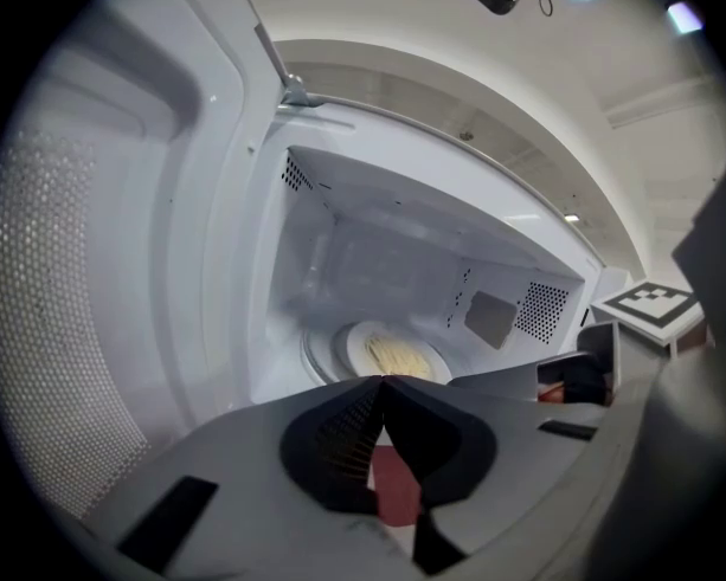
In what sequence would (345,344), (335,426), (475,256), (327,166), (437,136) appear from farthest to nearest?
1. (475,256)
2. (345,344)
3. (327,166)
4. (437,136)
5. (335,426)

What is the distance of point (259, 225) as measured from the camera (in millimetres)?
88

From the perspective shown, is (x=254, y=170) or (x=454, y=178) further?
(x=454, y=178)

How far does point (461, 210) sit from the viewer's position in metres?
0.111

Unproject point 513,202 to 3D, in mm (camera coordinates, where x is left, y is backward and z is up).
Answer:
(-104, -94, 62)

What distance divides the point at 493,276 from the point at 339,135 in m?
0.282

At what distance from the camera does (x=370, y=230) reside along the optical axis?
0.317m

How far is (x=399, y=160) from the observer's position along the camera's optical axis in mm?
89

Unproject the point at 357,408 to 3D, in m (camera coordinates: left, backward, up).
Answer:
(0.003, -0.078, -0.057)

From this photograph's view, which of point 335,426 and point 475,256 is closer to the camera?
point 335,426

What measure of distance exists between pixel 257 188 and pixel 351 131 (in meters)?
0.061

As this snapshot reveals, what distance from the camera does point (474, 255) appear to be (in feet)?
0.920

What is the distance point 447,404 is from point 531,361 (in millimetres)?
185

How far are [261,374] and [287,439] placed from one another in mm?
85

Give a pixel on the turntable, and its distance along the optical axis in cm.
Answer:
(315, 350), 17.4 cm

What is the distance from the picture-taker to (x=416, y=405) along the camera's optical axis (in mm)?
72

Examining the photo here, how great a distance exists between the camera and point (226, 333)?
0.083 meters

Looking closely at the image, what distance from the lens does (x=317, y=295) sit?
0.318m
